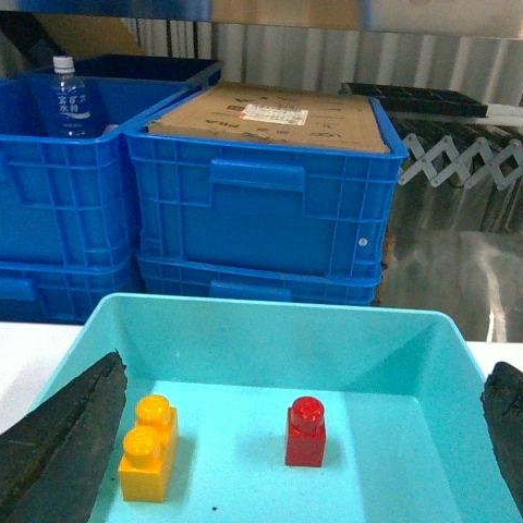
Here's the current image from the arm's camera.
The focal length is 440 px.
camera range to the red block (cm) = 34.9
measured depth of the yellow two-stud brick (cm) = 30.7
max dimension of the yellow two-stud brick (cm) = 7.7
